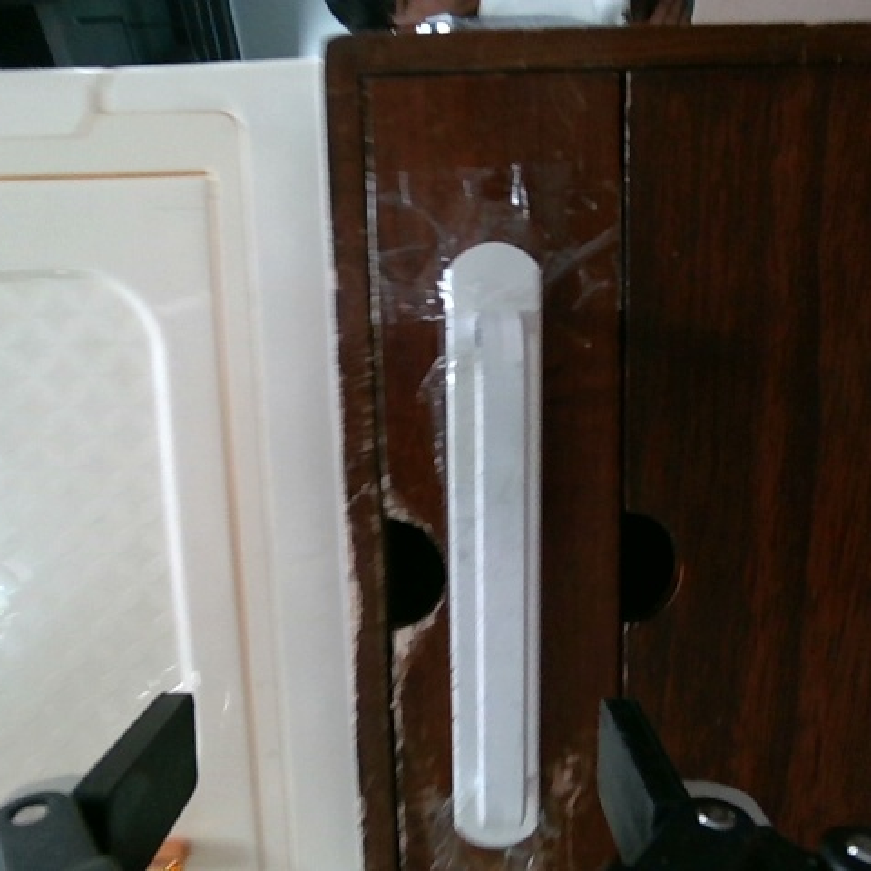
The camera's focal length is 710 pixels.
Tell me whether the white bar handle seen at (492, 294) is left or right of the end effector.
right
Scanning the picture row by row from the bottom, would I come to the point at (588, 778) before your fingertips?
yes
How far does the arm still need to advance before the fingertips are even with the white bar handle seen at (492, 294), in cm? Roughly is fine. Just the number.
7
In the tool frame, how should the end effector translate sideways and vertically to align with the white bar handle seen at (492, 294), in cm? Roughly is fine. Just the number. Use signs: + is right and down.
3, -9
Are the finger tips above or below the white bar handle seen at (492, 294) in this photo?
below
